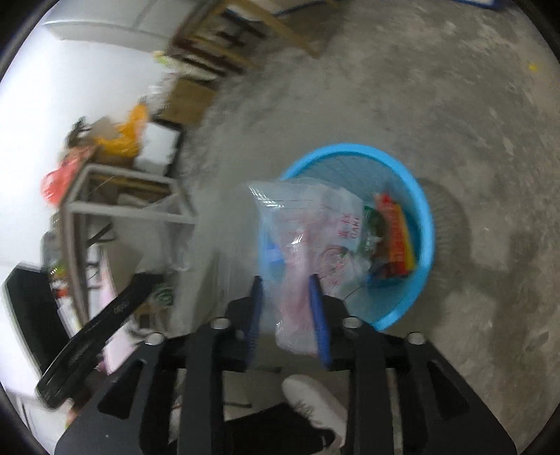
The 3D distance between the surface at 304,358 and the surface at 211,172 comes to 34.4 inches.
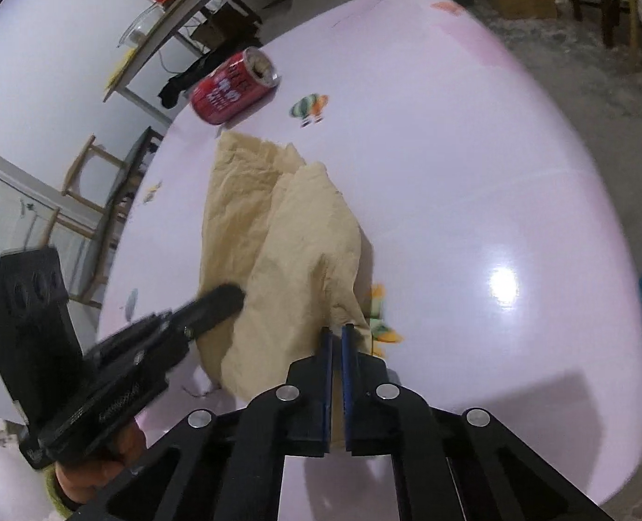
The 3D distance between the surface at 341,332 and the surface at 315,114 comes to 6.4 inches.
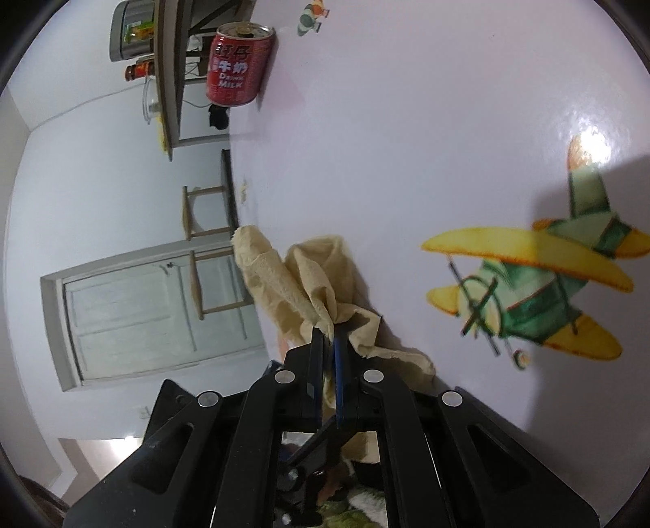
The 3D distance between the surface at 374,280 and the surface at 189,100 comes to 71.6 inches.
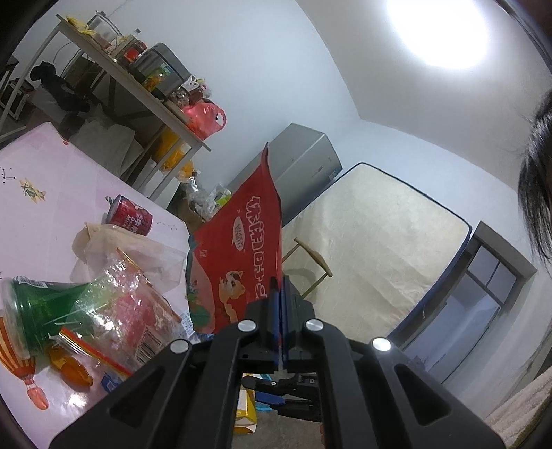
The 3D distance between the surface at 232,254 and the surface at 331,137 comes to 118.2 inches.
